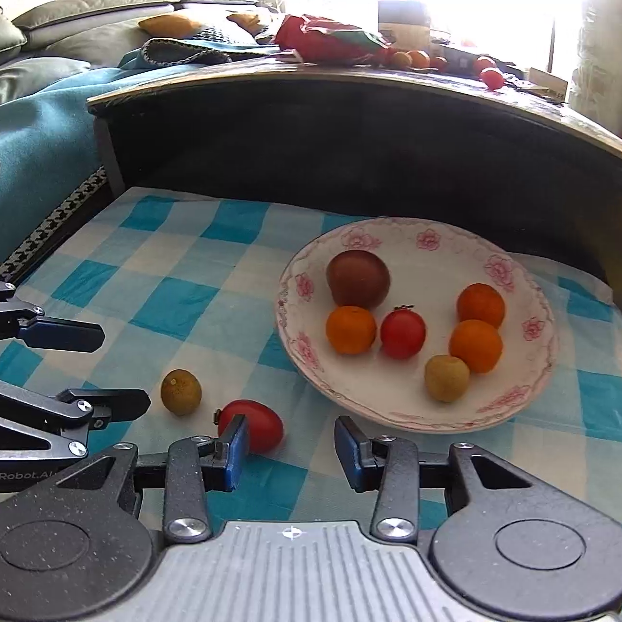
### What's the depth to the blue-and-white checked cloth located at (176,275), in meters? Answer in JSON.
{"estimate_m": 0.280}

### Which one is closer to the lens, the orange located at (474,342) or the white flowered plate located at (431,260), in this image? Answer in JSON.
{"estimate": "orange"}

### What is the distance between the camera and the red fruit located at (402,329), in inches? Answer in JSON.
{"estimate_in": 7.5}

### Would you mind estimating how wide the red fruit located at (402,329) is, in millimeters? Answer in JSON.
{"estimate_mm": 26}

